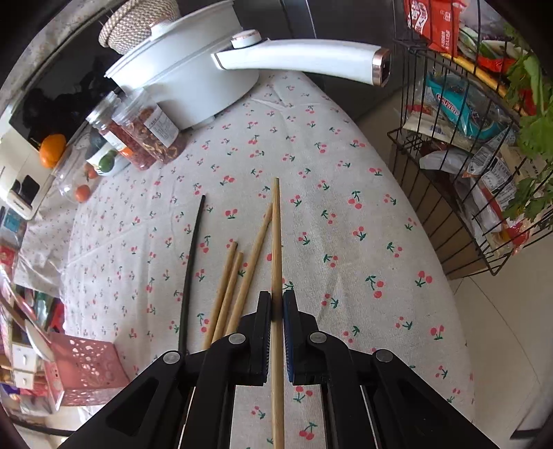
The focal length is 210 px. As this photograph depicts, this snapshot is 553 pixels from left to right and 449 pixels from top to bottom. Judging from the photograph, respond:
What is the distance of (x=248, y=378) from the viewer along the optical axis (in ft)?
0.212

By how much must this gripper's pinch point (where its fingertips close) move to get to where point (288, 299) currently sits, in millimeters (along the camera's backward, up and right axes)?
(18, 6, 4)

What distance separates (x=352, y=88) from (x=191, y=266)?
1.943ft

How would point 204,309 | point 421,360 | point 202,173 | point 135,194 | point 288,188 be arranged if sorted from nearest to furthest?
point 421,360, point 204,309, point 288,188, point 202,173, point 135,194

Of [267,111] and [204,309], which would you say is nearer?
[204,309]

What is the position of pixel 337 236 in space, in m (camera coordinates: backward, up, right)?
(-0.172, 0.006, 0.048)

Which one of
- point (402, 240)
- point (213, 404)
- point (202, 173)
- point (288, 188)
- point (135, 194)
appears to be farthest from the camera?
point (135, 194)

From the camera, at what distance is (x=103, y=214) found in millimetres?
290

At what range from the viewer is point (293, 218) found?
19.0cm

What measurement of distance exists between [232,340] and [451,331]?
160 mm

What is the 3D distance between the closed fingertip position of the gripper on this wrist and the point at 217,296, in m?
0.074

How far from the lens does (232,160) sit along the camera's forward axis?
0.238m

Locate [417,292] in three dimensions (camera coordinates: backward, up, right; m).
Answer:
(-0.134, -0.037, 0.105)

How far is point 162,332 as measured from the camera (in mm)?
183

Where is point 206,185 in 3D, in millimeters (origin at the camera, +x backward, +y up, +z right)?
(-234, 68, -84)

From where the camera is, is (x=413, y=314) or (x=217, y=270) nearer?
(x=413, y=314)

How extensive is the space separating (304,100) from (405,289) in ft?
0.878

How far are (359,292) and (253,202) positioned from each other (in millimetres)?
130

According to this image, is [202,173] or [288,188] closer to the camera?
[288,188]

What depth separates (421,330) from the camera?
0.400 feet

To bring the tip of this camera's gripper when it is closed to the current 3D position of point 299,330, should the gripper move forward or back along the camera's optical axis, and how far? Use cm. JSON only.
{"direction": "back", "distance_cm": 4.6}

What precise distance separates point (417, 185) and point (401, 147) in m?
0.074

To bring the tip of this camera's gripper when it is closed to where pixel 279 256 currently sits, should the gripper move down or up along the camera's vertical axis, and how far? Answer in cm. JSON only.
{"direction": "up", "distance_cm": 2.8}

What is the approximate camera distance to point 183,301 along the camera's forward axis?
0.607ft

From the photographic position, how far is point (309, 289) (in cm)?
16.2

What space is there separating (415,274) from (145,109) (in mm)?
344

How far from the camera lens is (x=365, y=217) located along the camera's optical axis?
0.557ft
